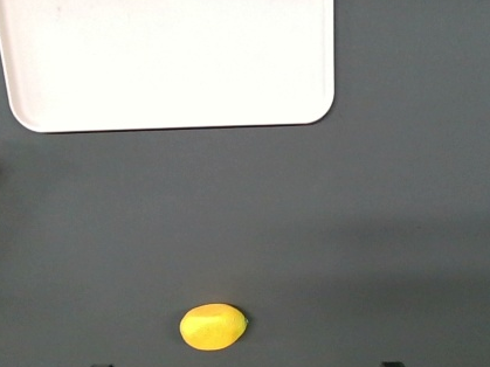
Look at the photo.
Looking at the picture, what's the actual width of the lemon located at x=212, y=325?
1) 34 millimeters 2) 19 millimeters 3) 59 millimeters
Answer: 3)
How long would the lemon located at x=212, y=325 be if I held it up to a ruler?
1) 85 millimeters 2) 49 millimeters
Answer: 1)
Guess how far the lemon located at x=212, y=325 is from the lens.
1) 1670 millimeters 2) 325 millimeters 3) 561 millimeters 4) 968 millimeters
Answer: 3)
